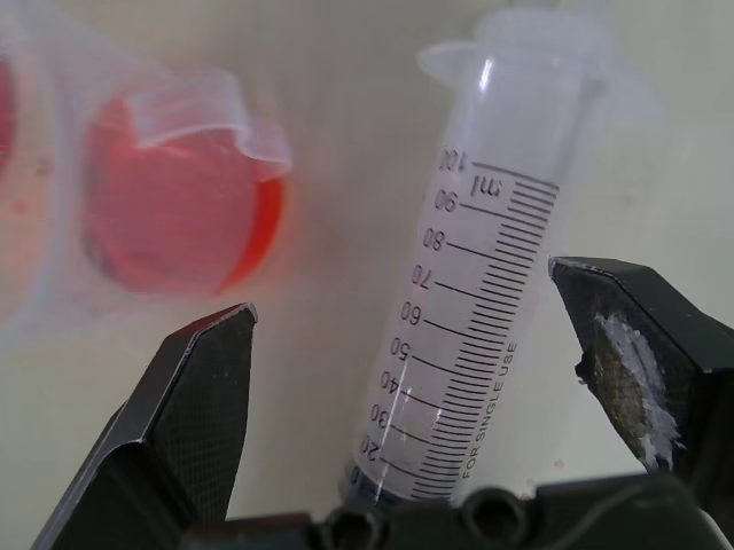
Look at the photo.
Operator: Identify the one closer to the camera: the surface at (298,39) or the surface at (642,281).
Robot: The surface at (642,281).
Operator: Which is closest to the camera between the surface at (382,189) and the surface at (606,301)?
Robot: The surface at (606,301).
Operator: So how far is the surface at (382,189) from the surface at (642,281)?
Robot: 70 millimeters.
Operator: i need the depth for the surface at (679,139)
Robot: 112 millimeters.
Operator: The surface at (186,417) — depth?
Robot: 68 millimeters.
